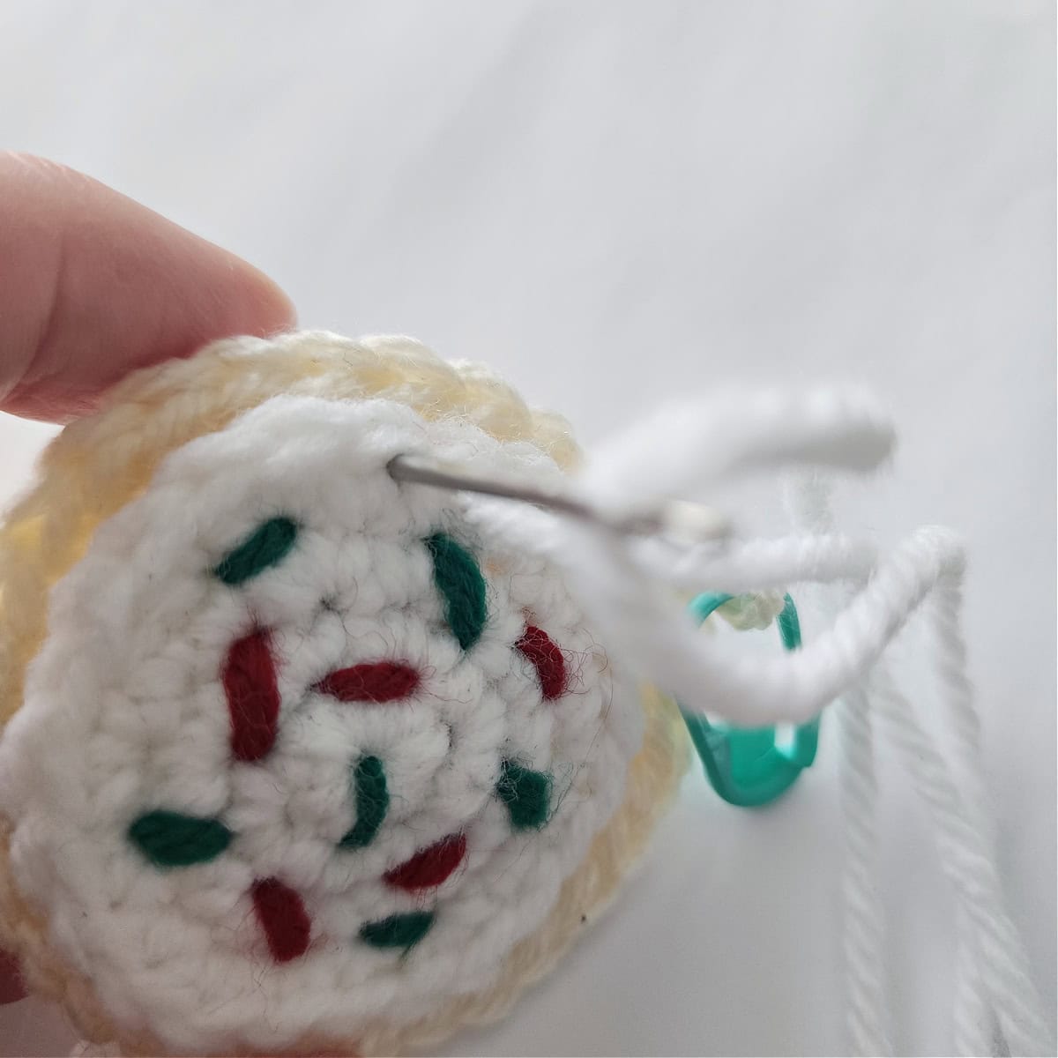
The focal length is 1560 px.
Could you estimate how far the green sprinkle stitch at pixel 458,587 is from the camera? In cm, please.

roughly 12.2 cm

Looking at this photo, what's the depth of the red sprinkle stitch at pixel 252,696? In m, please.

roughly 0.117 m

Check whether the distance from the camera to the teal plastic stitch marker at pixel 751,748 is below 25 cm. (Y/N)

Y

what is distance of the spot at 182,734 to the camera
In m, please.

roughly 0.116 m

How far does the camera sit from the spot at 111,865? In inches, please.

roughly 4.6 in

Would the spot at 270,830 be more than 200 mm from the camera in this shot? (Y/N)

N

